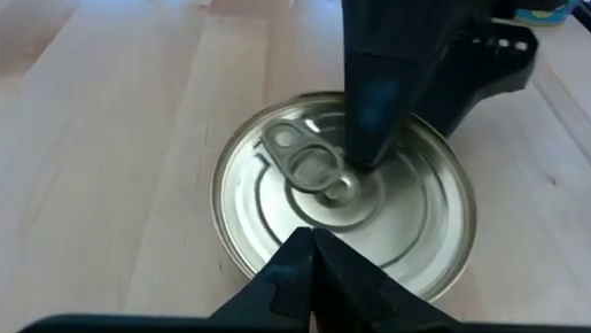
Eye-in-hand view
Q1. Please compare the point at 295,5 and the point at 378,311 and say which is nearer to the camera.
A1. point at 378,311

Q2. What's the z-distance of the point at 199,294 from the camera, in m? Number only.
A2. 0.134

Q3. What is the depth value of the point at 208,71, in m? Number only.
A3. 0.215

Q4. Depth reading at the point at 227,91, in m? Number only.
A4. 0.206

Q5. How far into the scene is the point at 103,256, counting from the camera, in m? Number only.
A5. 0.138

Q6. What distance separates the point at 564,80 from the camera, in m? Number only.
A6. 0.253

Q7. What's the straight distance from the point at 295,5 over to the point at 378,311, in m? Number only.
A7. 0.254

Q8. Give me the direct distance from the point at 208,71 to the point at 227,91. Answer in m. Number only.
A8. 0.020

